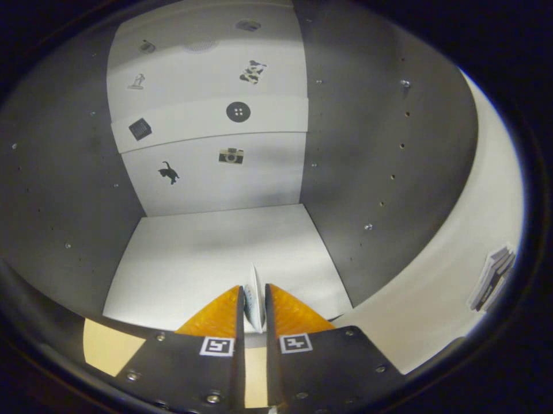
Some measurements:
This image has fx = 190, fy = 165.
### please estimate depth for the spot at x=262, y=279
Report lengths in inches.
8.7 in

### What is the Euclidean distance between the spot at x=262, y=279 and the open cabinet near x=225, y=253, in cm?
7.2 cm

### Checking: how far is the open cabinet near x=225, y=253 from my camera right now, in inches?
10.1 in

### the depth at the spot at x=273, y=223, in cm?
31.7 cm

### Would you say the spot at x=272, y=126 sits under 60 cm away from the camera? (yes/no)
yes

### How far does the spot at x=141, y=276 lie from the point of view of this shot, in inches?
8.0 in

